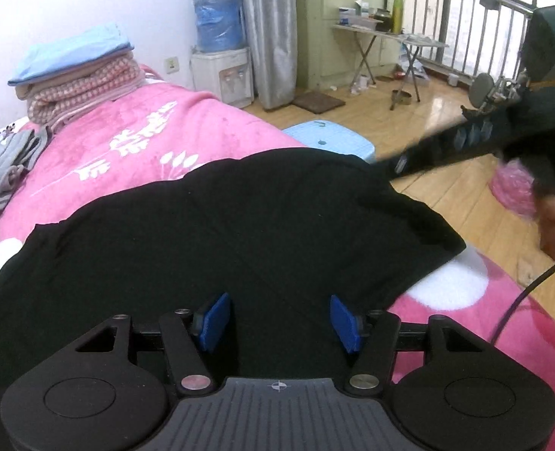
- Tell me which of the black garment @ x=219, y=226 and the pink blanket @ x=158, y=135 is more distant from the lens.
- the pink blanket
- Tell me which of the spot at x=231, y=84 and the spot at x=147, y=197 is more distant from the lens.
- the spot at x=231, y=84
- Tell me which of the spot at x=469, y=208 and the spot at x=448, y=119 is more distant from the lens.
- the spot at x=448, y=119
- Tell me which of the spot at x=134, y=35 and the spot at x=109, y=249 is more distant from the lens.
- the spot at x=134, y=35
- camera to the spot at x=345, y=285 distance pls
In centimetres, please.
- 16.0 centimeters
